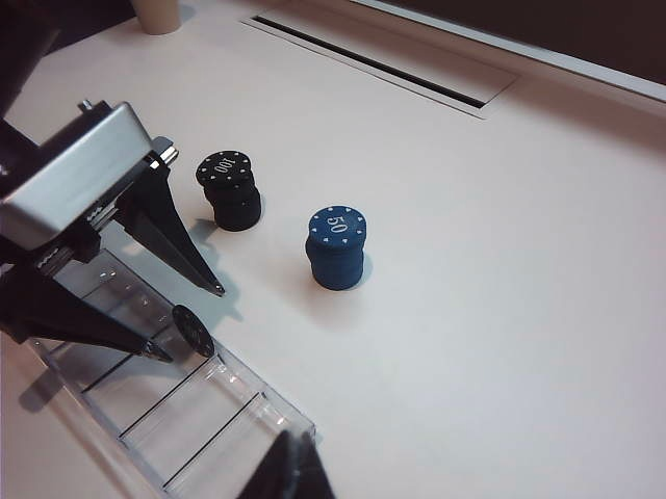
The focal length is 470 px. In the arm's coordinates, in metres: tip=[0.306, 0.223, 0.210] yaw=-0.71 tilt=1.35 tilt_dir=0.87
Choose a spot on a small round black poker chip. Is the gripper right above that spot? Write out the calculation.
Small round black poker chip: pixel (194, 331)
Where the gripper would land: below the picture
Gap right in the picture: about -0.085 m
Gap up in the picture: about 0.130 m
Picture right, in the arm's axes = (cos(yaw), sin(yaw)) = (cos(-0.71), sin(-0.71)) = (0.758, -0.652)
Picture up, in the arm's axes = (-sin(yaw), cos(yaw)) = (0.652, 0.758)
Move = gap right * picture right + gap up * picture up = -0.085 * (0.758, -0.652) + 0.130 * (0.652, 0.758) = (0.020, 0.154) m
Goal = tip + move = (0.306, 0.223) + (0.020, 0.154) = (0.326, 0.377) m
Length of the move = sqrt(0.020^2 + 0.154^2) = 0.155 m
Lined up (within 0.02 m)? 0.155 >= 0.02, so no
